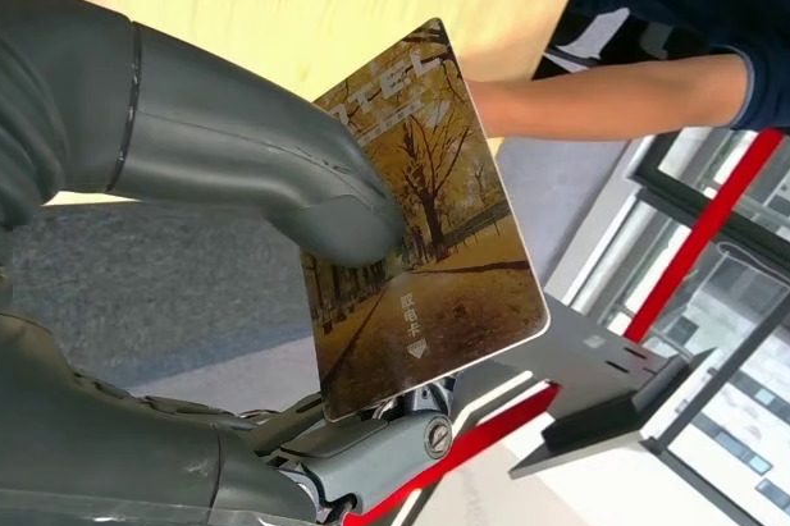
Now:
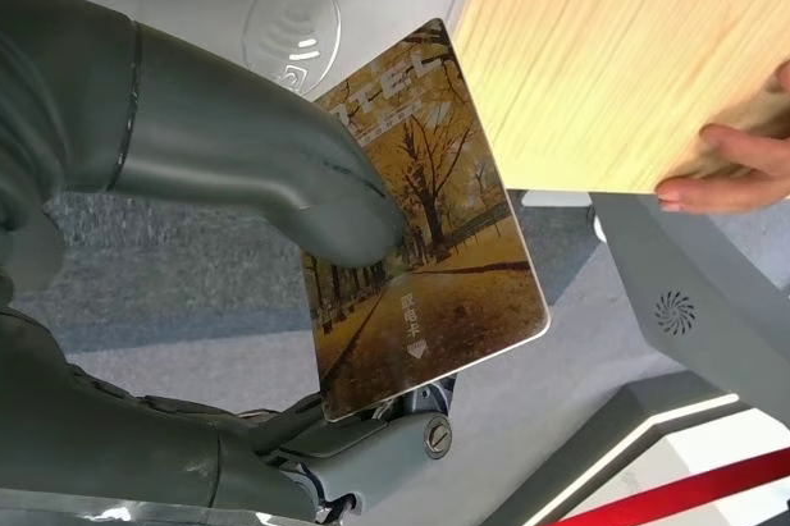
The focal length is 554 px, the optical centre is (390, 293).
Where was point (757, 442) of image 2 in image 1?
hidden
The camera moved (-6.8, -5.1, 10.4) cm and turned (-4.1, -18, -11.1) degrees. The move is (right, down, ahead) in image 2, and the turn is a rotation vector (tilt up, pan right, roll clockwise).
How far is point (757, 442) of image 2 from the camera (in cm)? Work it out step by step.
Match in image 1: hidden, so can't triangulate
Estimated depth ≈ 307.8 cm
